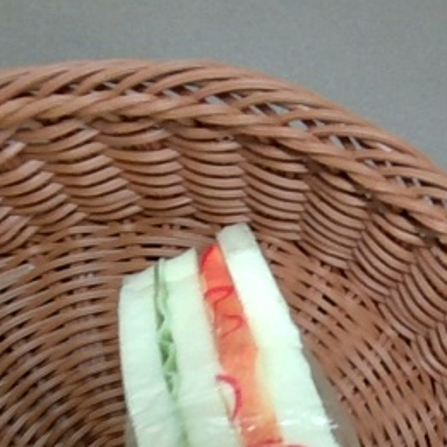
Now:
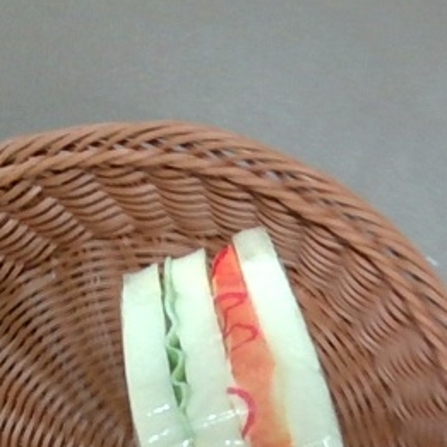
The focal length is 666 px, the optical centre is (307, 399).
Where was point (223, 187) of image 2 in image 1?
[270, 155]
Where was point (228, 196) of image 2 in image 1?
[274, 168]
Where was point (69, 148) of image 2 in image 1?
[64, 91]
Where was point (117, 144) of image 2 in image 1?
[130, 90]
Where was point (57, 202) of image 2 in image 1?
[43, 168]
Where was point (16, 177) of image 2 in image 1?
out of view
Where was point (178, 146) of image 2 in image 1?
[213, 96]
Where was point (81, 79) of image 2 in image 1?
[76, 19]
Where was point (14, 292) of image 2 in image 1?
out of view
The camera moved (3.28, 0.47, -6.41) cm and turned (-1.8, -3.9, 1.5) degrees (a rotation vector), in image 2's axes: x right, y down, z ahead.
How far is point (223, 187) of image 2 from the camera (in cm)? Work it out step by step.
Match in image 1: (270, 155)
Lens distortion: small
Without the rotation = (270, 155) rotated by (1.8, 3.9, -1.5) degrees = (308, 132)
Shift in x = 308 − 223 = 85 px
Pixels from centre = 308 − 307 = 1 px
Depth = (focal length × move right − pixels from centre × move ahead) ÷ shift = (666 × 3.28 − 1 × (-6.41)) ÷ 85 = (2184.48 − (-6.41)) ÷ 85 = 2190.89 ÷ 85 = 25.8 cm
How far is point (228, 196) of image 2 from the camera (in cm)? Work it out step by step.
Match in image 1: (274, 168)
Lens distortion: small
Without the rotation = (274, 168) rotated by (1.8, 3.9, -1.5) degrees = (313, 145)
Shift in x = 313 − 228 = 85 px
Pixels from centre = 313 − 307 = 6 px
Depth = (focal length × move right − pixels from centre × move ahead) ÷ shift = (666 × 3.28 − 6 × (-6.41)) ÷ 85 = (2184.48 − (-38.46)) ÷ 85 = 2222.94 ÷ 85 = 26.2 cm
